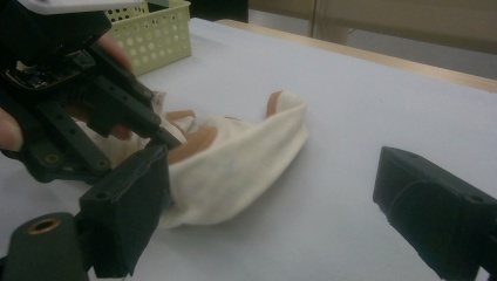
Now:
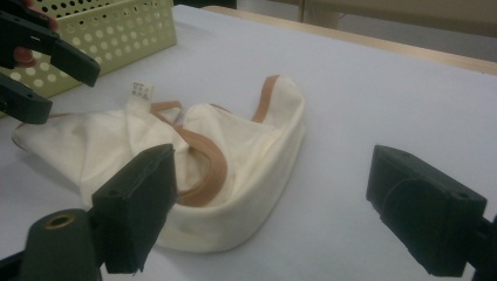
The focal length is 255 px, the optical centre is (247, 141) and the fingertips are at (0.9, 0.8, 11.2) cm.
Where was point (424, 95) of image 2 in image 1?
[430, 110]
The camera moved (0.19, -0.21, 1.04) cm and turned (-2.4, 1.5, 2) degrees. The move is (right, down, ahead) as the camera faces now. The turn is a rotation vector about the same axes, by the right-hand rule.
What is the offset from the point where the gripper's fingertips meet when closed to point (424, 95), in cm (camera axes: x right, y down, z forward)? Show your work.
In image 1: (430, 110)
Lens distortion: small
Corrected for the turn = (430, 110) rotated by (2.4, -1.5, -2) degrees = (420, 94)
Shift in x = 420 - 424 = -4 px, too small to triangulate
Depth ~ 28.7 cm
Right of the camera ~ 20.1 cm
Down from the camera ~ -5.3 cm
Offset = (right, down, depth) - fingertips = (20.1, -5.3, 28.7) - (0.9, 0.8, 11.2) = (19.2, -6.1, 17.5) cm
Between the fingers? no
